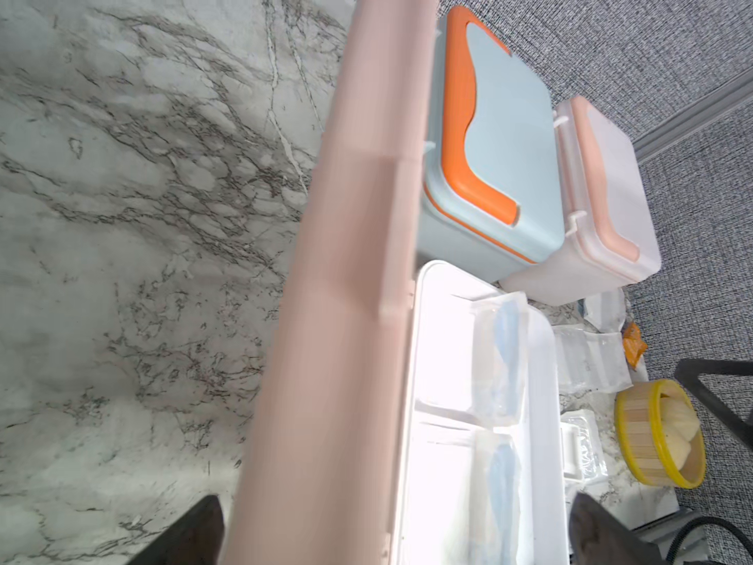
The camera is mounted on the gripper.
three-part end effector move to the lid seen at column 606, row 209: right 245 mm; up 12 mm; forward 334 mm
